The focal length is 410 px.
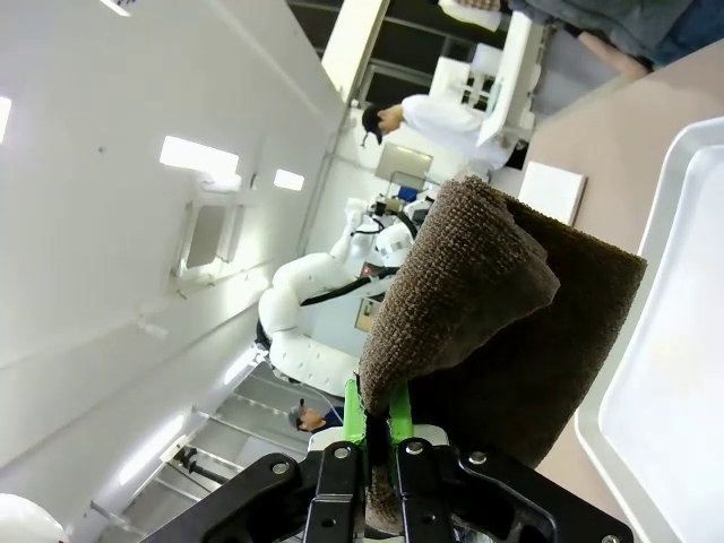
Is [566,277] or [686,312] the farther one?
[686,312]

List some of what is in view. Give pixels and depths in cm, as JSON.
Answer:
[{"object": "brown cloth", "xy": [509, 328], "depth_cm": 14.0}]

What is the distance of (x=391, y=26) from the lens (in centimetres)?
552.2

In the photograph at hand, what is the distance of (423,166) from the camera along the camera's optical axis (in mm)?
5875

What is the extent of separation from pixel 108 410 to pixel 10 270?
4.374 feet

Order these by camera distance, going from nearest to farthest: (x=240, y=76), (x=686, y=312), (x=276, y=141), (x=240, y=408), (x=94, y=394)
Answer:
(x=686, y=312)
(x=94, y=394)
(x=240, y=76)
(x=276, y=141)
(x=240, y=408)

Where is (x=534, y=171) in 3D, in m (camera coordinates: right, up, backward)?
(0.318, 0.200, -0.701)

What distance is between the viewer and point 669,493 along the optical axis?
0.782 feet

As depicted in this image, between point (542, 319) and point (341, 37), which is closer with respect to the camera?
point (542, 319)

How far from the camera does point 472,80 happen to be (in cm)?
449.0

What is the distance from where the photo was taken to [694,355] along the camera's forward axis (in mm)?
274

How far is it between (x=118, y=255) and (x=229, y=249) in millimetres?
1485

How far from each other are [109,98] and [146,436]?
100.27 inches

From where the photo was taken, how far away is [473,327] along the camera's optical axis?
12.7 cm

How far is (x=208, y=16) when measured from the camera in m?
2.116

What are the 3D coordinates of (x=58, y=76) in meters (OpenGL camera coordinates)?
(-1.306, 0.877, -1.273)

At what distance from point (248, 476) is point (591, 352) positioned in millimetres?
127

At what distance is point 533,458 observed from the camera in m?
0.146
